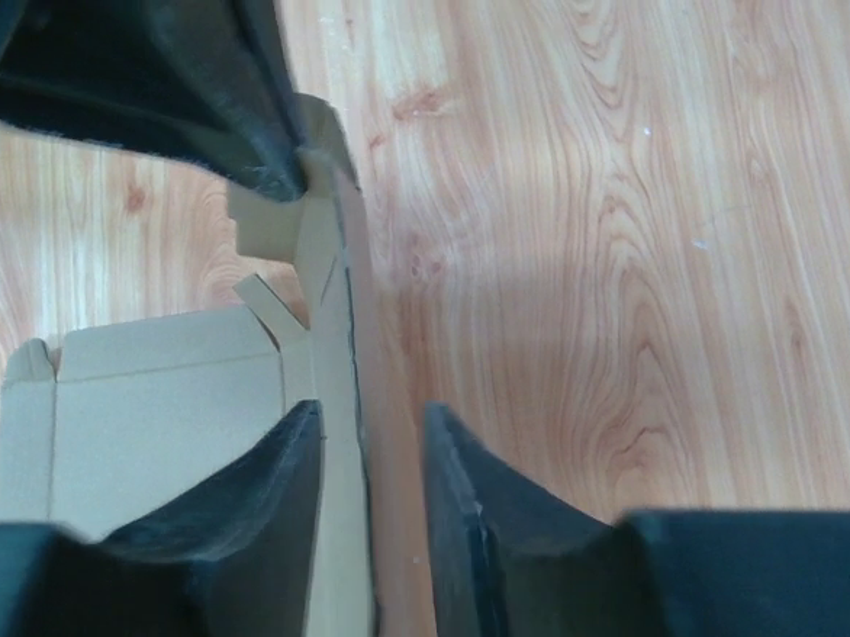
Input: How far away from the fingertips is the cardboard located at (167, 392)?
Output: 21.3 cm
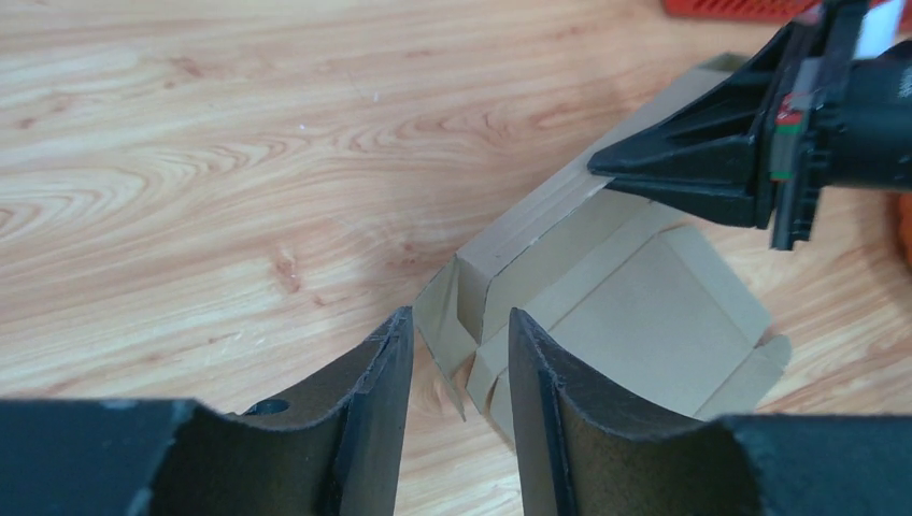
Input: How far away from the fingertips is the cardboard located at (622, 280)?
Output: 27.2 cm
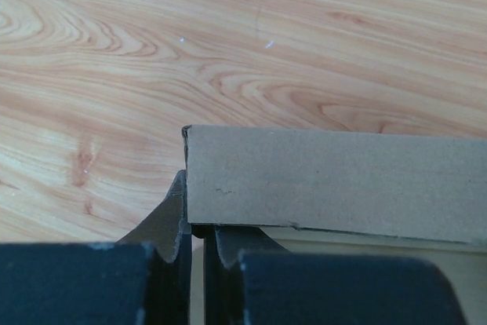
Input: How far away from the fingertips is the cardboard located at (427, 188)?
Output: 8.8 cm
